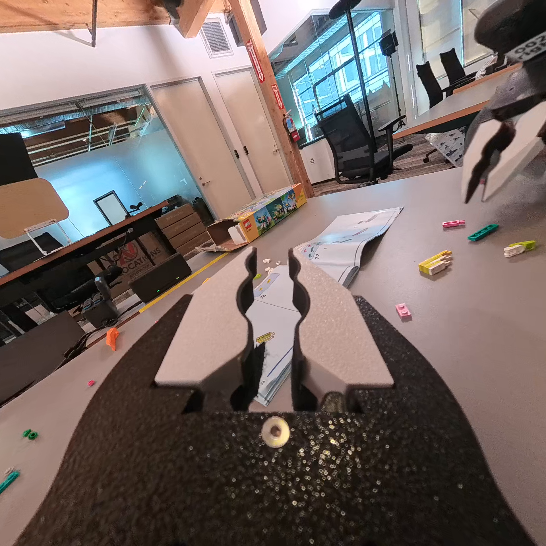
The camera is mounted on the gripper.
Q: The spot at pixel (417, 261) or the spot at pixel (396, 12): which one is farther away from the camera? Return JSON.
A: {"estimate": "spot at pixel (396, 12)"}
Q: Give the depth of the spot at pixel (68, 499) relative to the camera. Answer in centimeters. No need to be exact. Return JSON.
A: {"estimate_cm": 4}
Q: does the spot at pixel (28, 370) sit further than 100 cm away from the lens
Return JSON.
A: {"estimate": false}
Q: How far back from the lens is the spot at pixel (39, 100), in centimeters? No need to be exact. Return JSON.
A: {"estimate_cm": 270}
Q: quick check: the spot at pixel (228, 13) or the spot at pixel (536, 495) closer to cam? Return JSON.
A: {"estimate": "spot at pixel (536, 495)"}
